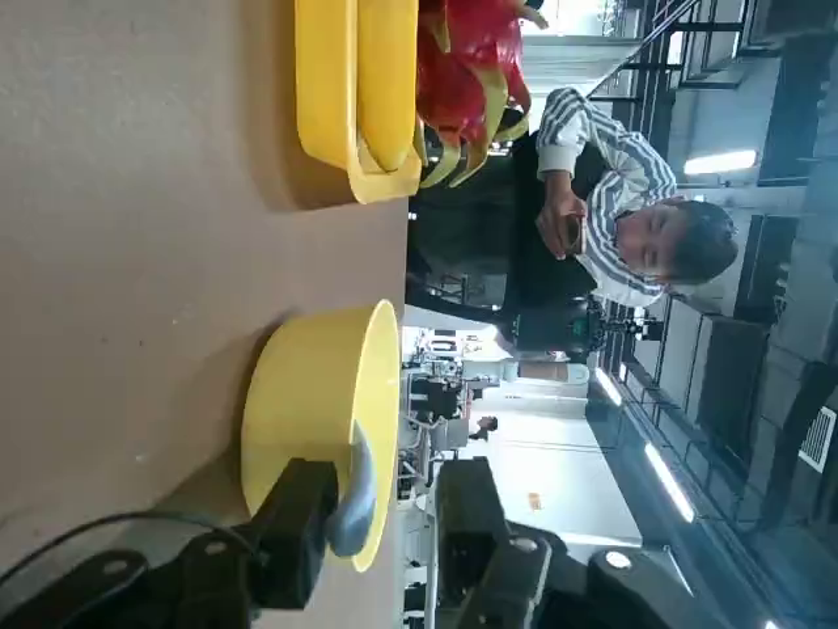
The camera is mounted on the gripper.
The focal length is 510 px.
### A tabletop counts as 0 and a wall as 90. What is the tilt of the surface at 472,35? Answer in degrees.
68°

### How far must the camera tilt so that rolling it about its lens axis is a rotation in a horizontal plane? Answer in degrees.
85°

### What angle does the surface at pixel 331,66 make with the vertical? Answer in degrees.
32°

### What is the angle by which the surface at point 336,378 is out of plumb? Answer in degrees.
18°

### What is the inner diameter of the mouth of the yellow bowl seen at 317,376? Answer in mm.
111 mm

